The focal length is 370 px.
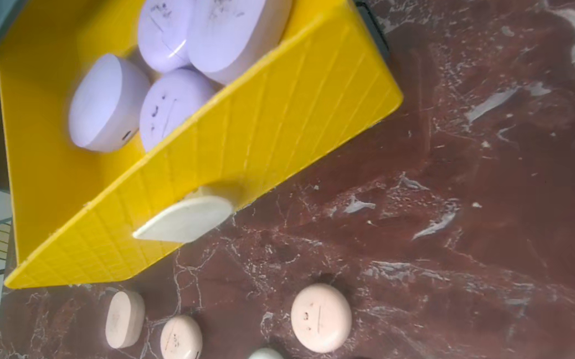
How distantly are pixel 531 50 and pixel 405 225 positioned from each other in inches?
5.41

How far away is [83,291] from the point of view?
1.587 feet

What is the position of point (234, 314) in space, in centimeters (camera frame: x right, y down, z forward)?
(-5.2, 12.3, 35.1)

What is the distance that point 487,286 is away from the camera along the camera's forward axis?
254 millimetres

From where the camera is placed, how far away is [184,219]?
15.1 cm

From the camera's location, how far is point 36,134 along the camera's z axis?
21.2cm

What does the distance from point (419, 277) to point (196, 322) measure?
219mm

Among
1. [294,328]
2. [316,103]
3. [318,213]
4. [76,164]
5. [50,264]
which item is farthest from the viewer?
[318,213]

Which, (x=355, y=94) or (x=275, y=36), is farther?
(x=275, y=36)

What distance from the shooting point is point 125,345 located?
0.393 meters

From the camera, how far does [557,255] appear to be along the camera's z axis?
240mm

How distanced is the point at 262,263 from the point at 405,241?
0.432 feet

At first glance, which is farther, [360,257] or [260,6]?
[360,257]

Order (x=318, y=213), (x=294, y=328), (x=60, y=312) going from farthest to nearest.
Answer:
(x=60, y=312), (x=318, y=213), (x=294, y=328)

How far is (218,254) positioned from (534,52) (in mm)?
300

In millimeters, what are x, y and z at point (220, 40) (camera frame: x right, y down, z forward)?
(-31, -58, 171)

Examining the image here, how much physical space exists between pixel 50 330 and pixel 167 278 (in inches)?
10.00

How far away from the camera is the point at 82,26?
275 mm

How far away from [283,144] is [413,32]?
0.226 meters

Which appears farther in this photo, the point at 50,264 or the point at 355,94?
the point at 50,264

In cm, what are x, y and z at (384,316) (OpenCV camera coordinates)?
(7.3, 9.7, 28.2)

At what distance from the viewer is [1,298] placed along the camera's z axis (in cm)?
60.5

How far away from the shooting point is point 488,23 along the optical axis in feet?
0.961
